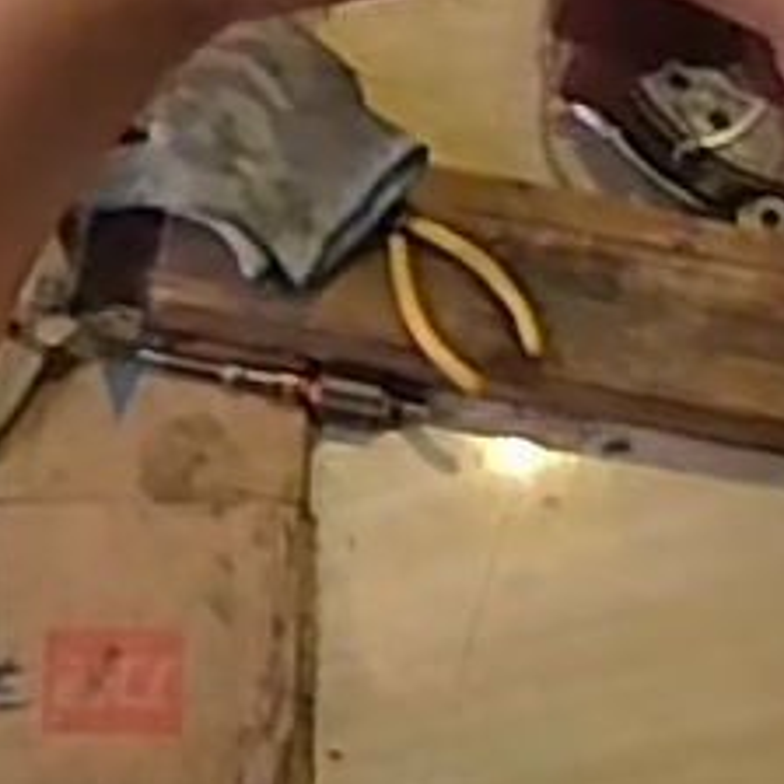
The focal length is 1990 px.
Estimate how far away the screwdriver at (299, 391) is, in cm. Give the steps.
Edge pixels: (137, 358), (422, 421)
True span across the view ≈ 13.5 cm
Span in pixels = √((422 − 137)² + (421 − 358)²) = 292 px
Depth = focal length × true span / span in pixels = 1990 × 13.5 / 292 = 92.0 cm
